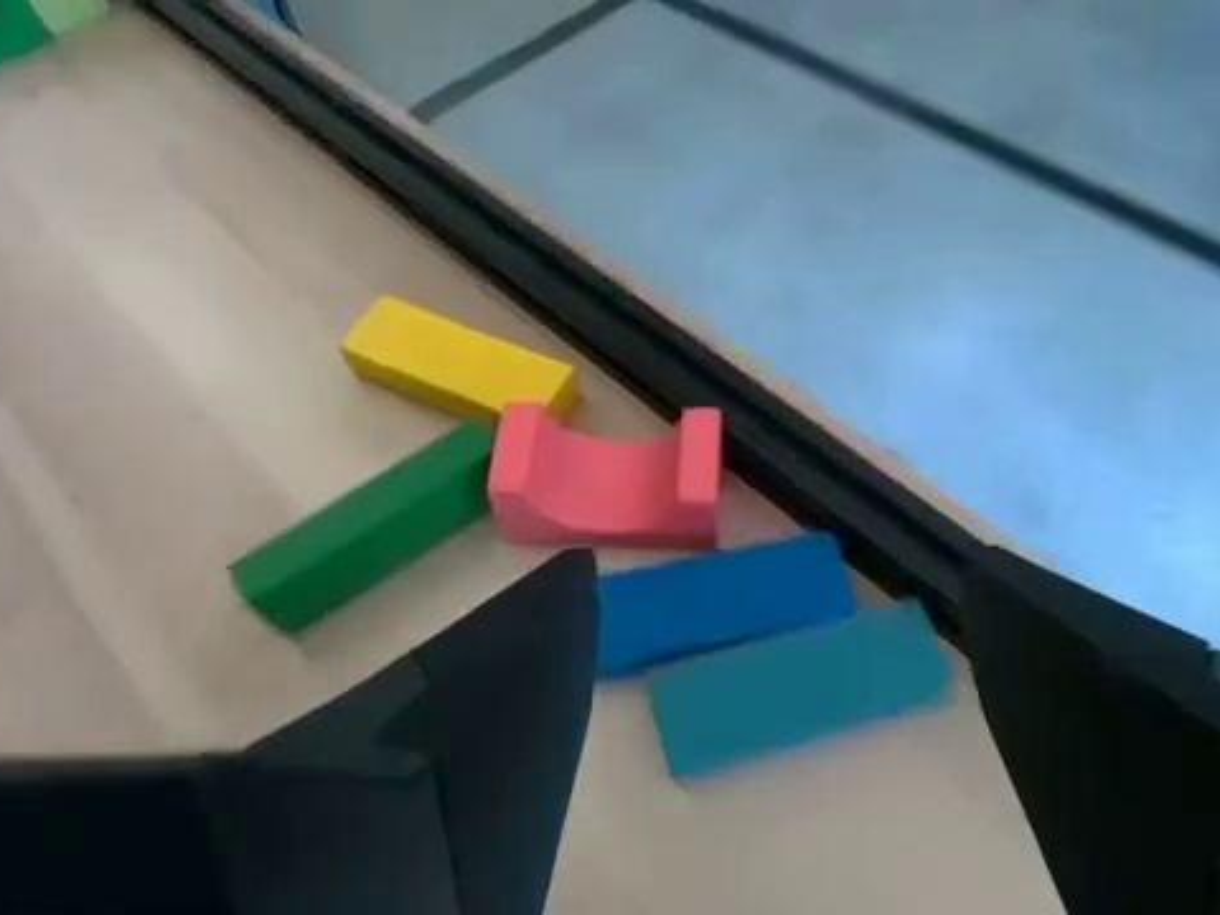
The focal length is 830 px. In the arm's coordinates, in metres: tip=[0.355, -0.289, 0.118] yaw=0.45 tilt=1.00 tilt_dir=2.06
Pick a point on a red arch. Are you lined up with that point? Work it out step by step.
Red arch: pixel (606, 479)
Going straight down, the gripper lands at: (766, 826)
Offset right in the picture ≈ -0.042 m
Offset up in the picture ≈ 0.089 m
Picture right, in the arm's axes = (cos(yaw), sin(yaw)) = (cos(0.45), sin(0.45)) = (0.900, 0.435)
Picture up, in the arm's axes = (-sin(yaw), cos(yaw)) = (-0.435, 0.900)
Move = offset right × picture right + offset up × picture up = -0.042 × (0.900, 0.435) + 0.089 × (-0.435, 0.900) = (-0.077, 0.062) m
New position = tip + move = (0.355, -0.289) + (-0.077, 0.062) = (0.278, -0.227) m
Distance to move = √((-0.077)² + 0.062²) = 0.099 m
Lined up (within 0.02 m)? 0.099 ≥ 0.02, so no
